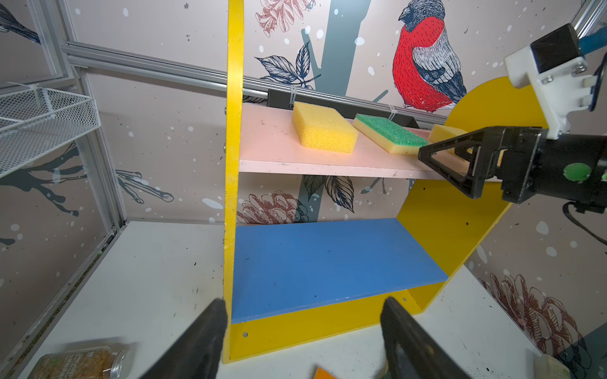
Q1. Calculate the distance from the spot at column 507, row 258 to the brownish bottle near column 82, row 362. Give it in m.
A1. 1.075 meters.

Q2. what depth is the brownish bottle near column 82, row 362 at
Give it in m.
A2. 0.333 meters.

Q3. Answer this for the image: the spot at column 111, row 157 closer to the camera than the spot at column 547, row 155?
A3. No.

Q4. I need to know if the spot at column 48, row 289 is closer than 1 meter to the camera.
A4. Yes.

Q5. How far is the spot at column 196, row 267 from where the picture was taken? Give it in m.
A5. 0.555 meters.

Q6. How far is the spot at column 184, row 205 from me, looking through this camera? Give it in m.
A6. 0.681 meters.

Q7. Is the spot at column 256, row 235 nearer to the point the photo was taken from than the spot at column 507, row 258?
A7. Yes.

